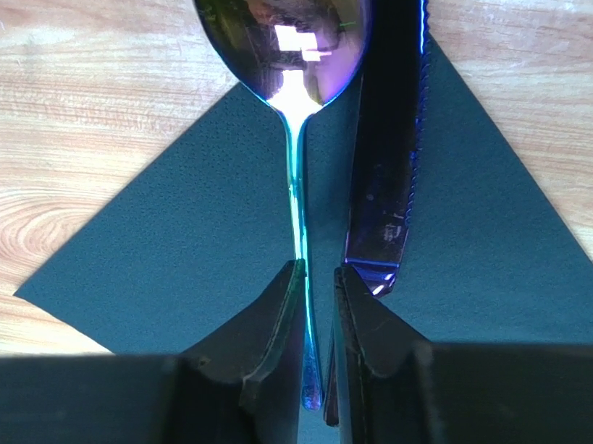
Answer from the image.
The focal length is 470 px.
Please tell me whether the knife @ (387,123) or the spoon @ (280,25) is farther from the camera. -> The knife is further away.
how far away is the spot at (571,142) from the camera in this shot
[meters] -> Looks like 0.124 m.
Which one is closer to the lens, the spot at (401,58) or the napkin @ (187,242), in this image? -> Looks like the spot at (401,58).
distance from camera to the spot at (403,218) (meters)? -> Estimated at 0.148 m.
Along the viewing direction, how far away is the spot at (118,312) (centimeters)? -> Its depth is about 20.9 cm.
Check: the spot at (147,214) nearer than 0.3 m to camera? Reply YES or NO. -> YES
